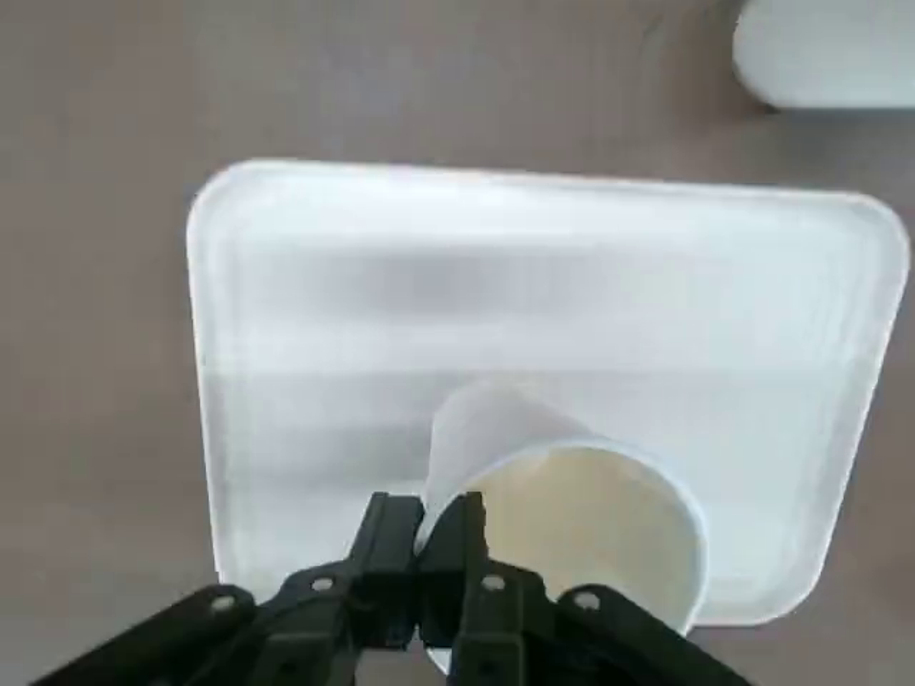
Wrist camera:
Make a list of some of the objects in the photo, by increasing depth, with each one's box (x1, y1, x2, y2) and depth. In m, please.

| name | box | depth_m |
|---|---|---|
| white rounded object | [733, 0, 915, 109] | 0.220 |
| white tray | [187, 161, 908, 625] | 0.250 |

